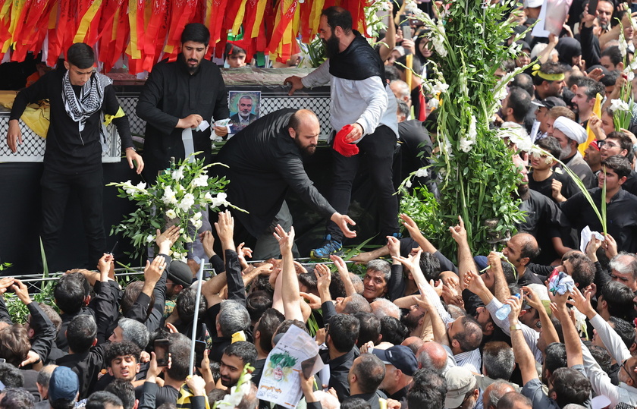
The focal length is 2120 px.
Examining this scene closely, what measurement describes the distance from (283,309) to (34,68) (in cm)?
574

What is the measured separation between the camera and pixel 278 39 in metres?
18.7

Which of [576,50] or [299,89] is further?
[576,50]

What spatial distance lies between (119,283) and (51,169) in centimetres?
104

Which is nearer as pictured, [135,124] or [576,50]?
[135,124]

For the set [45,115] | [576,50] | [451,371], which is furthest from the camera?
[576,50]

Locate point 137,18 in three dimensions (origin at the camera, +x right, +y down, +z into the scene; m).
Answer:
(-1.50, -1.54, 17.62)

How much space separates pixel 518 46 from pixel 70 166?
3849mm

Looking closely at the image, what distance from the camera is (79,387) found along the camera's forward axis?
13.0 m

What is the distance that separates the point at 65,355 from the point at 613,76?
11938mm

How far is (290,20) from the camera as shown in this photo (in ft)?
61.0

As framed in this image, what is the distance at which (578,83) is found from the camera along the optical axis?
23422mm

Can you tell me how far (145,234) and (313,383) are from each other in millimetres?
5091

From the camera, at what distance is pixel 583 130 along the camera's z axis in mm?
20625

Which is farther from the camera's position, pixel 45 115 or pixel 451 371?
pixel 45 115

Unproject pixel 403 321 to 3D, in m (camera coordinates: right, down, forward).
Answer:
(0.61, 0.84, 15.26)

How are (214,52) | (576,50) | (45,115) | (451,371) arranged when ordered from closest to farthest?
(451,371)
(45,115)
(214,52)
(576,50)

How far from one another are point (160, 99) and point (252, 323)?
2.98 meters

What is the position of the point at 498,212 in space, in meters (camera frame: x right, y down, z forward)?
(1.50, 0.06, 17.64)

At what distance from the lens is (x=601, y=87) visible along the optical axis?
23.3m

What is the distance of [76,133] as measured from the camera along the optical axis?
54.5 ft

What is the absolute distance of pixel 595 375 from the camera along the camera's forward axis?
13328 millimetres

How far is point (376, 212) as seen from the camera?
748 inches
